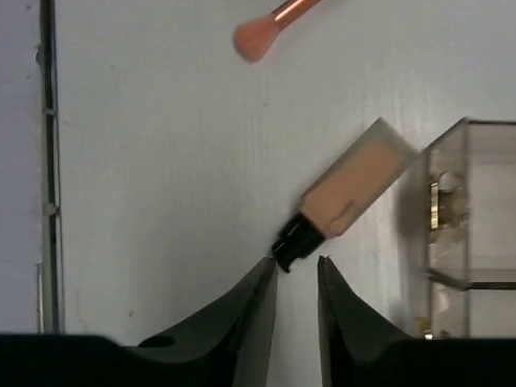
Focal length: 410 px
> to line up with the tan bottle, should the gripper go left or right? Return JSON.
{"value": "right"}
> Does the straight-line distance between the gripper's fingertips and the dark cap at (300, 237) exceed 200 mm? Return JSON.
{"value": false}
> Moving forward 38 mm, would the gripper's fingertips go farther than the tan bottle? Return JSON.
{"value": false}
